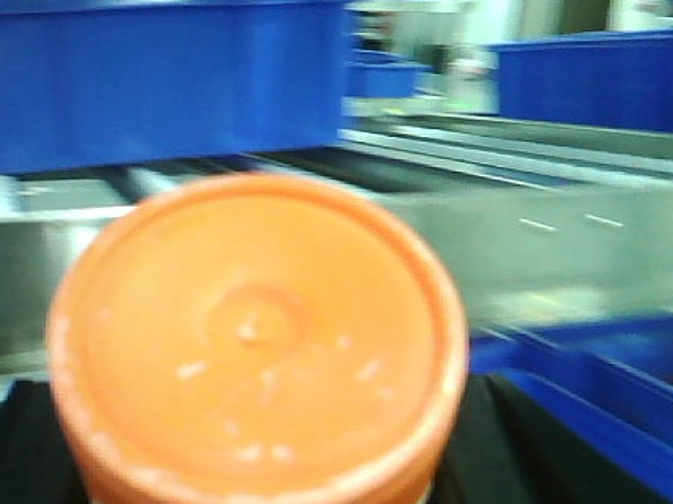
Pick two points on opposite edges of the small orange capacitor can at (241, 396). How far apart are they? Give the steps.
True size ≈ 4.3 cm
Opposite edges: (52, 396), (461, 396)
Apparent size = 461 - 52 = 409 px
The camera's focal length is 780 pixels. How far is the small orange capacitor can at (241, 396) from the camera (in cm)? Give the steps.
Distance = focal length · true size / apparent size = 780 · 4.3 / 409 = 8.2 cm
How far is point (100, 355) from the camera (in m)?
0.08
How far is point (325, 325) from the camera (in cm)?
8.6
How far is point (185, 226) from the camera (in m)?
0.09
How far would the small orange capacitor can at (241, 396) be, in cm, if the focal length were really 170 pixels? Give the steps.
Distance = focal length · true size / apparent size = 170 · 4.3 / 409 = 1.8 cm
